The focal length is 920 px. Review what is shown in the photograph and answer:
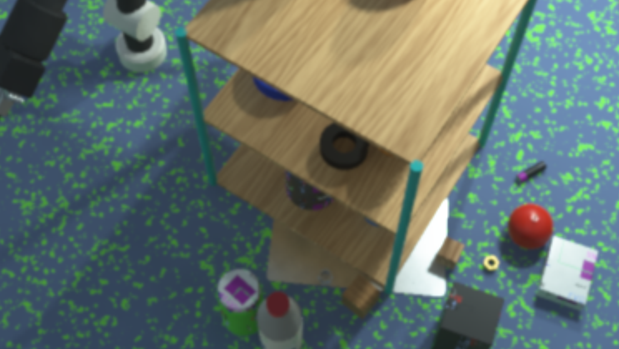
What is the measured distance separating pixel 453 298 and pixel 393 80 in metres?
0.33

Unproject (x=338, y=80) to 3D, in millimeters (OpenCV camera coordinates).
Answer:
(33, -107, 1037)

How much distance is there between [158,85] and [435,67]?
2.013 feet

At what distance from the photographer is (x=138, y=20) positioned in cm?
140.4

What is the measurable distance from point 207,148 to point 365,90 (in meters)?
0.36

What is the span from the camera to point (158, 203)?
1.42m

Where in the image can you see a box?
[466,326]

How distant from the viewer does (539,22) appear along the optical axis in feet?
5.15

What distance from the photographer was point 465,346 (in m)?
1.23

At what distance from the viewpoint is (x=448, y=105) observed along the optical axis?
1.02 metres

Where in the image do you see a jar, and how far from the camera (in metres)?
[240,301], 1.231 metres

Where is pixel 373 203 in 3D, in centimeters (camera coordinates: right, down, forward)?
(8.3, 3.7, 119.3)

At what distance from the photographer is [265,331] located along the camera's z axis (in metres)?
1.21

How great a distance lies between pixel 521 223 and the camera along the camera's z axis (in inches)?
53.03

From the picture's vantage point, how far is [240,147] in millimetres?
1456
